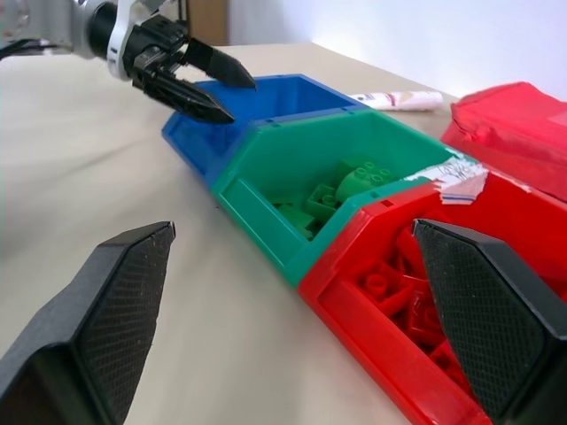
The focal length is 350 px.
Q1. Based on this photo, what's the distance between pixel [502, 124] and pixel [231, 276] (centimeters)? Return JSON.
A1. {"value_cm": 37.2}

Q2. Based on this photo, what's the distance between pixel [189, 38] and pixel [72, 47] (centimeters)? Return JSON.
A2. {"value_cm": 9.7}

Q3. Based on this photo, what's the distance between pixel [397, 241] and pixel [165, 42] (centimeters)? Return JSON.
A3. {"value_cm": 24.0}

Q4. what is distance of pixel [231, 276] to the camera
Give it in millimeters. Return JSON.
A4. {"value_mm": 251}

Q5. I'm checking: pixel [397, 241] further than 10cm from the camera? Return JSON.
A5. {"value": true}

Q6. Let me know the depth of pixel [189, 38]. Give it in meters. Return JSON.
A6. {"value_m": 0.316}

